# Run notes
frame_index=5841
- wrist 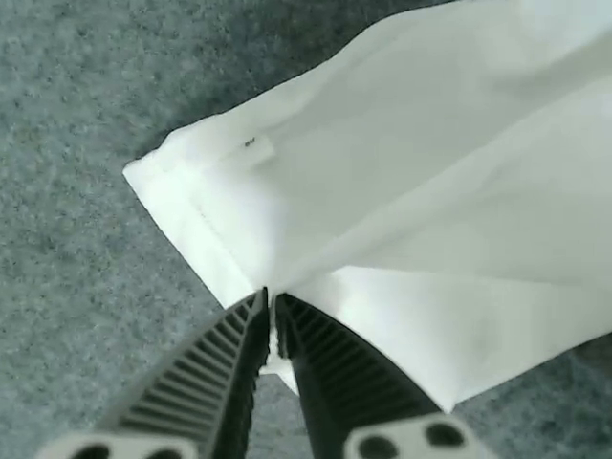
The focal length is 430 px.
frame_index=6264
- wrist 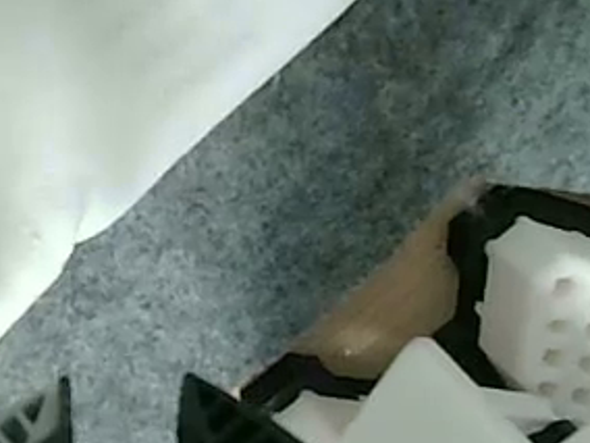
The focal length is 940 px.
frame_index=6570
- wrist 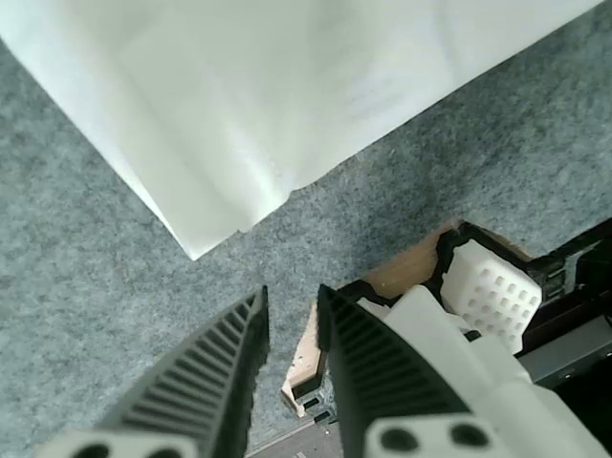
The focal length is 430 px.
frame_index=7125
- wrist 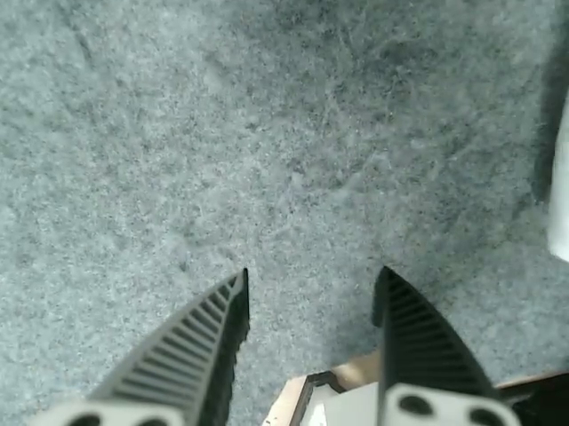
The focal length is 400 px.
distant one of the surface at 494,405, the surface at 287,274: surface at 287,274
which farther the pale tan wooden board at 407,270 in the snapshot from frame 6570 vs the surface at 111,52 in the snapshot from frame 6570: pale tan wooden board at 407,270 in the snapshot from frame 6570
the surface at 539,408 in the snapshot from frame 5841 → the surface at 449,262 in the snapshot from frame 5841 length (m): 0.081
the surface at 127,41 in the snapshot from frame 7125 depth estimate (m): 0.168
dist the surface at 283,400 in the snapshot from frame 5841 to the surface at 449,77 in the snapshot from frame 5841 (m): 0.157
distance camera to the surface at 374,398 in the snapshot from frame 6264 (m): 0.169
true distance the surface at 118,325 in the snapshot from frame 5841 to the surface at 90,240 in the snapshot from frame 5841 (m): 0.042
